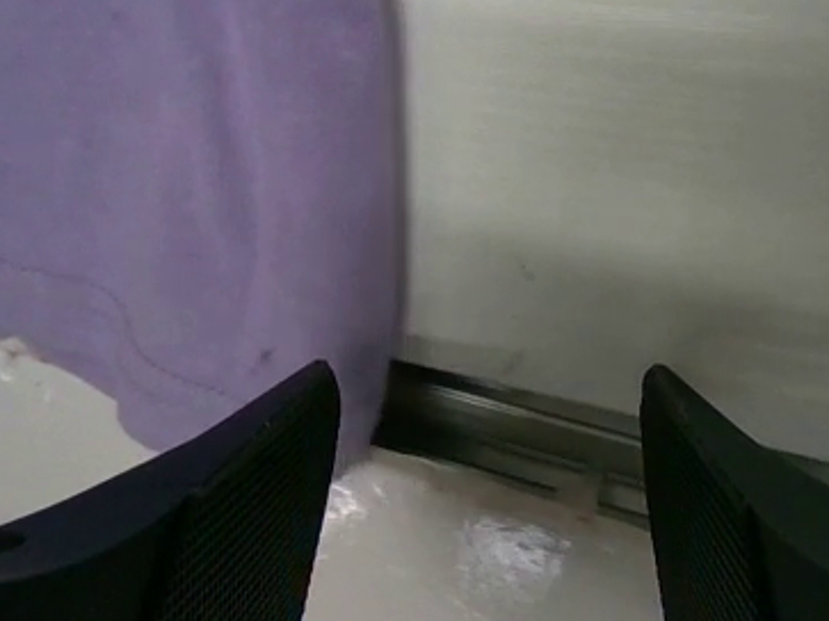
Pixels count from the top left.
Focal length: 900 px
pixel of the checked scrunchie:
not found
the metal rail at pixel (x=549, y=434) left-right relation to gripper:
right
